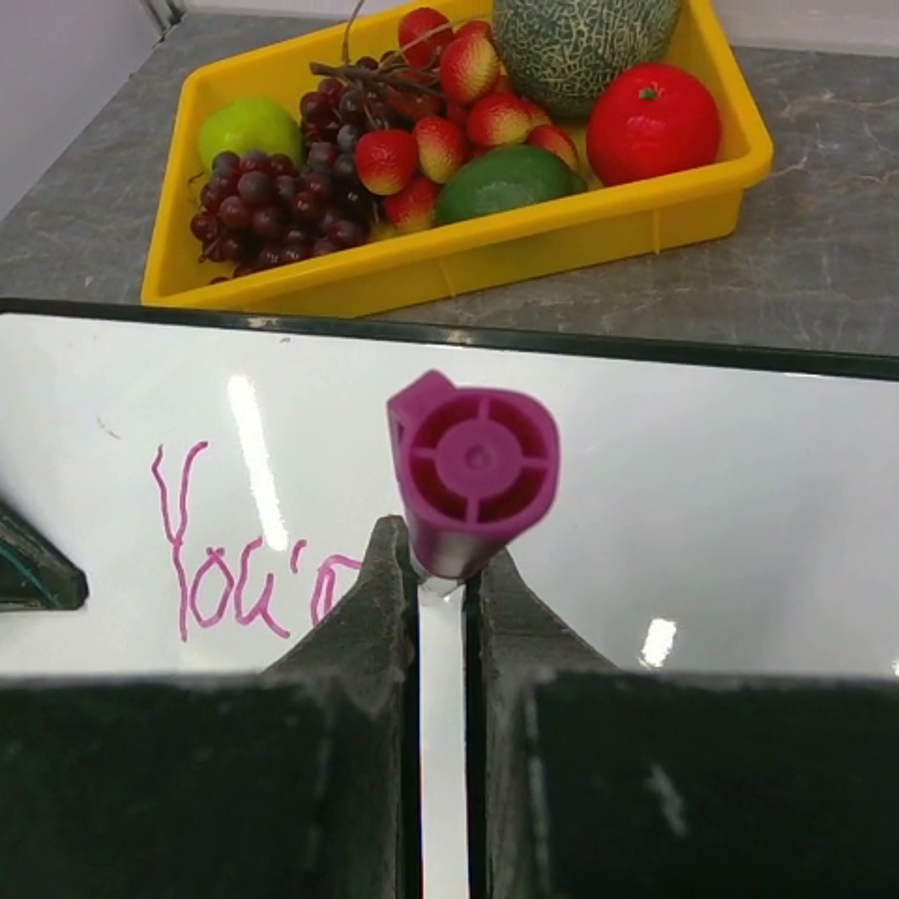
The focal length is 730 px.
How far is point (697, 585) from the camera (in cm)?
18.7
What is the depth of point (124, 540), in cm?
25.5
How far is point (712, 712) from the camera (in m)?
0.037
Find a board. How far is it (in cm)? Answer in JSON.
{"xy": [789, 514], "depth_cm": 17.6}
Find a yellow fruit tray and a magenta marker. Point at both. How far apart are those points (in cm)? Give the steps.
Yellow fruit tray: pixel (598, 225), depth ≈ 41.1 cm
Magenta marker: pixel (472, 448), depth ≈ 6.4 cm
Offset in the image plane ≈ 14.9 cm
Depth offset = 41.1 - 6.4 = 34.7 cm
Straight-line distance = √(offset in the image plane² + depth offset²) = √(14.9² + 34.7²) = 37.8 cm
